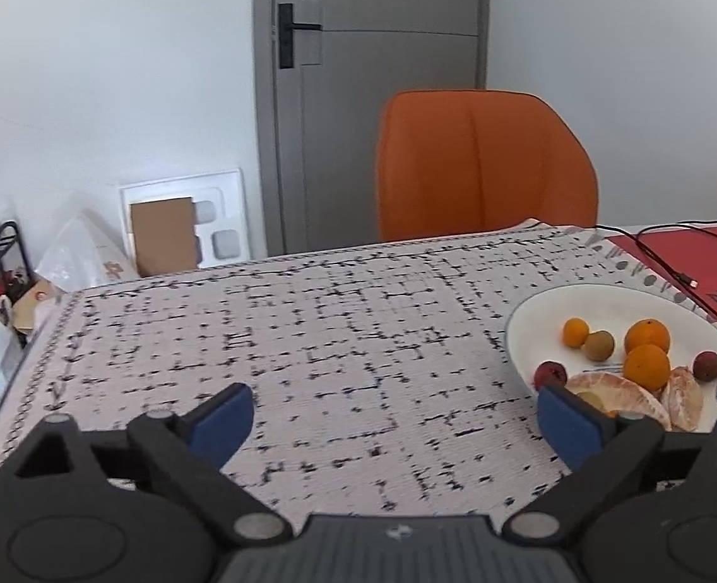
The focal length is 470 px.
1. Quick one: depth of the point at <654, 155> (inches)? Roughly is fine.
38 in.
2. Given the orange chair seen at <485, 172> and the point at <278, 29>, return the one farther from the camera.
The point at <278, 29>.
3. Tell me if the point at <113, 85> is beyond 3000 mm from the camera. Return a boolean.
False
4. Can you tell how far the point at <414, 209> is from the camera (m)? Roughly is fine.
0.75 m.
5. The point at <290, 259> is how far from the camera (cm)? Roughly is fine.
53 cm.
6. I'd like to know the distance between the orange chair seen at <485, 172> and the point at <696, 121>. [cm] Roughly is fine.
54 cm.
